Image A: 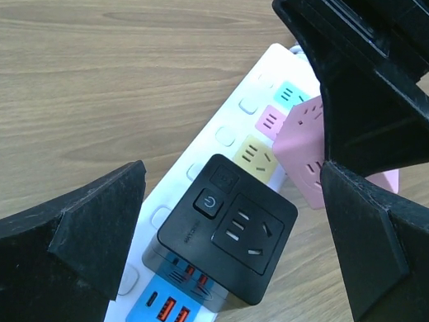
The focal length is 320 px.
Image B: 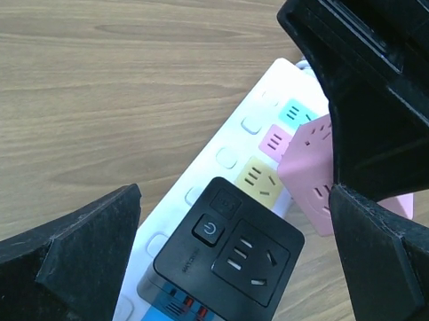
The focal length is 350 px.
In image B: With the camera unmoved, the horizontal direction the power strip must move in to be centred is left.
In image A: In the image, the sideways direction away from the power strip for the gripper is left.
